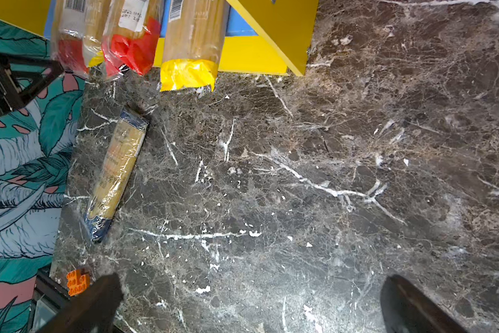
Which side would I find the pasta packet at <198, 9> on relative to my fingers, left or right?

Left

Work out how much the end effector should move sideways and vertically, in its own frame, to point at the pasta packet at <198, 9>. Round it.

2 in to the left / 3 in up

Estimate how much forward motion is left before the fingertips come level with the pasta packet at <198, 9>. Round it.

10 in

